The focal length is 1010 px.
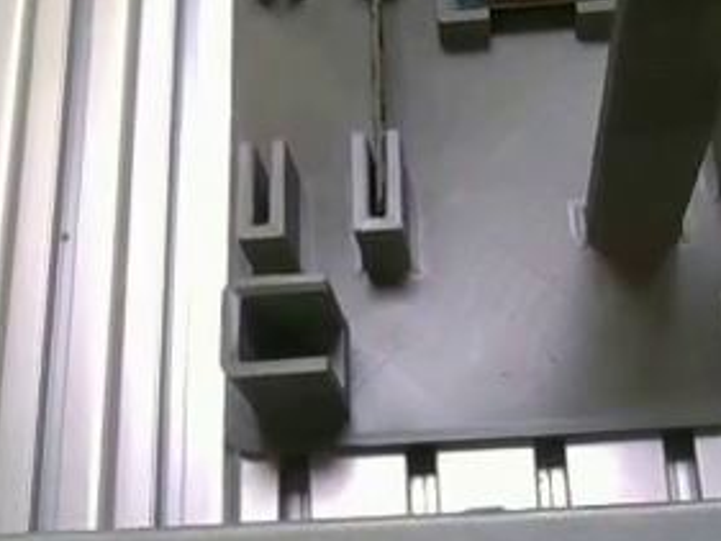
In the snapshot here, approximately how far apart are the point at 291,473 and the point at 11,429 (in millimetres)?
92

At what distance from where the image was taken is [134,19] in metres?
0.396

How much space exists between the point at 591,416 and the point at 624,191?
2.66 inches

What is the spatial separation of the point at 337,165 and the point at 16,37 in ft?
0.450

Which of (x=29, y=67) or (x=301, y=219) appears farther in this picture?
(x=29, y=67)

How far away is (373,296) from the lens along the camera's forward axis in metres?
0.327

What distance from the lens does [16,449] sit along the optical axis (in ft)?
1.060

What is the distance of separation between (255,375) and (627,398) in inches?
4.44

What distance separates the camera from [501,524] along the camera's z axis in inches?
4.87

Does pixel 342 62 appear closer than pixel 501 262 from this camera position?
No

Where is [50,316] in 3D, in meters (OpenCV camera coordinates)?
(-0.102, 0.016, 0.343)

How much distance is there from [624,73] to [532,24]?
12.5cm

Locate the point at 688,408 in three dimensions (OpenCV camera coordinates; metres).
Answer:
(0.100, 0.042, 0.298)

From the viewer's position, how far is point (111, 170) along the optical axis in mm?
366

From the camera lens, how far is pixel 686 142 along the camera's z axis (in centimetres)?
27.0

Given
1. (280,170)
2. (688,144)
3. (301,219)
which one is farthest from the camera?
(301,219)

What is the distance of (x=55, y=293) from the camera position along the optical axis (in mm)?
347

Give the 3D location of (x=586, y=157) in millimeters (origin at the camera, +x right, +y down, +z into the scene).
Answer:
(76, -37, 340)

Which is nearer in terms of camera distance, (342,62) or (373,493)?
(373,493)

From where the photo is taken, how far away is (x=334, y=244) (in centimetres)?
33.7

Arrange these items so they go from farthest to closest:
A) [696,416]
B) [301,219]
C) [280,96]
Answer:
[280,96] > [301,219] > [696,416]

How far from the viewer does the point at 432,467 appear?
30.6 centimetres

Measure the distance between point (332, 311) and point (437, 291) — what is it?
45 mm
